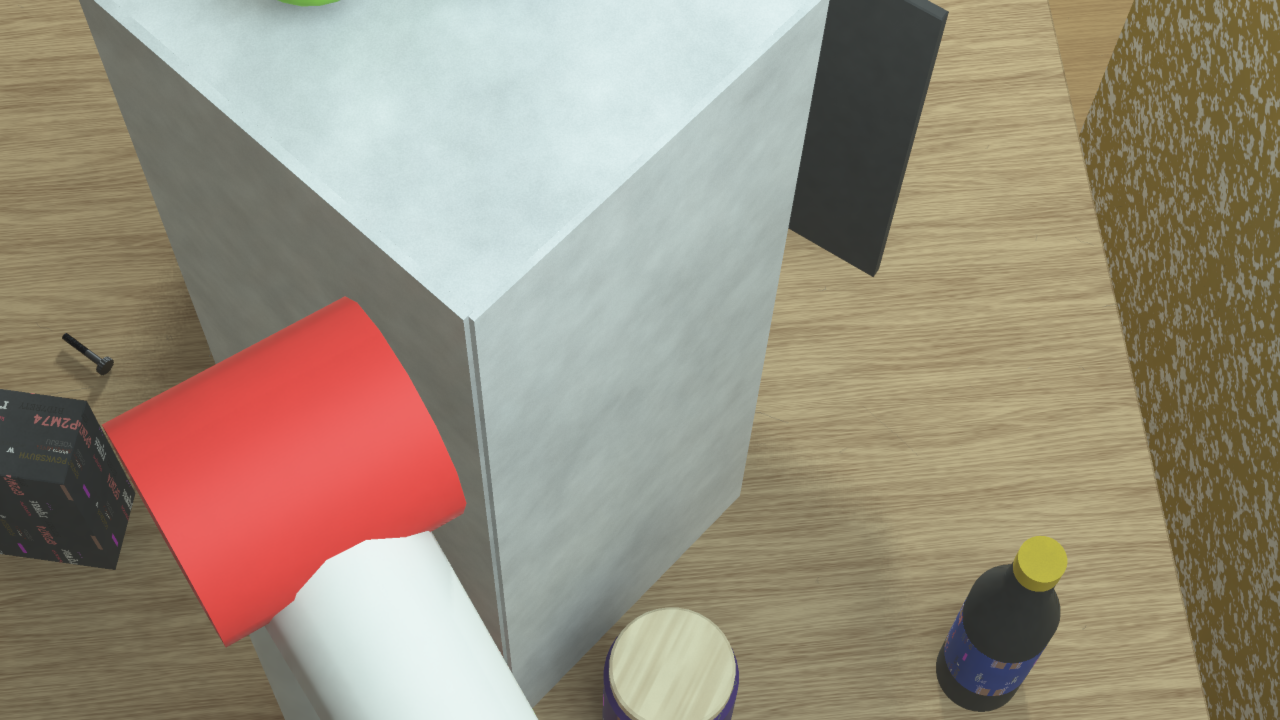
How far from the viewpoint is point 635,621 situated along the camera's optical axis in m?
1.340

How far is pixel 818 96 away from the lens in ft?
4.486

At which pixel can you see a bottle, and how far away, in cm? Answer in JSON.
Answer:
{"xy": [1003, 627], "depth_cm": 132.7}

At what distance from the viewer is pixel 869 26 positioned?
1272 millimetres

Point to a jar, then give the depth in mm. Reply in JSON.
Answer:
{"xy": [670, 669], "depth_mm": 1327}

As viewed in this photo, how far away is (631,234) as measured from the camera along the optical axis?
3.175ft

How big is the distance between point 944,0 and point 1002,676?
0.605 metres

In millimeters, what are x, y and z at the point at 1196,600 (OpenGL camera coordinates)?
(506, -219, -1906)

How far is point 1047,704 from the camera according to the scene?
146.8 centimetres

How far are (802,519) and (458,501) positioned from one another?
0.838 m

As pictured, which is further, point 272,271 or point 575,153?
point 272,271

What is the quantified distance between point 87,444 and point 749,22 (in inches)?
25.00

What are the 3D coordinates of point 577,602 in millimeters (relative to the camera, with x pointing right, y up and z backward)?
(-40, -157, -1357)

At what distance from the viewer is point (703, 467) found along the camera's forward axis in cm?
138.3

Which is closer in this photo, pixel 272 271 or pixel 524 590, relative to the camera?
pixel 272 271

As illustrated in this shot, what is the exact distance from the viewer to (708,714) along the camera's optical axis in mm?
1315

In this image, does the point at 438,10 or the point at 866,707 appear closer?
the point at 438,10

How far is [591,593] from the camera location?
1371 millimetres

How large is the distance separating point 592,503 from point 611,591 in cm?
20.0
